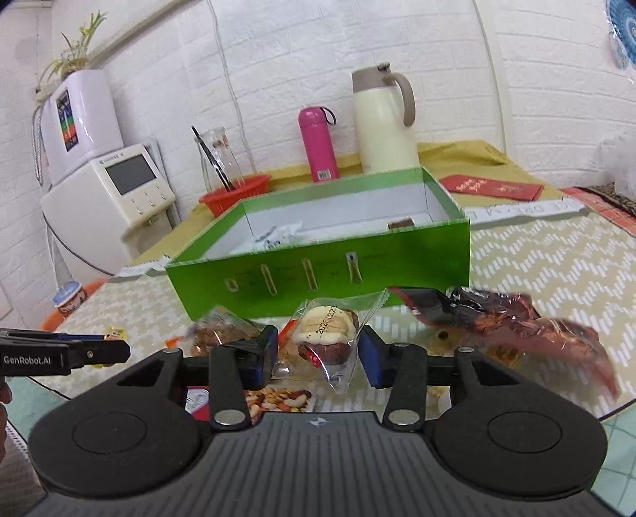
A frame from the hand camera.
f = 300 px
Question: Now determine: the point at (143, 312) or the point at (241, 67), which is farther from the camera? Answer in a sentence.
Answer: It's the point at (241, 67).

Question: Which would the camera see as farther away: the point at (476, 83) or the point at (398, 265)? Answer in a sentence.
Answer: That would be the point at (476, 83).

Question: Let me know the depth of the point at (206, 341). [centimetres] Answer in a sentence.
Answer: It's 20cm away.

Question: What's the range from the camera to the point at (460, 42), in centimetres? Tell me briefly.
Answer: 51cm, roughly.

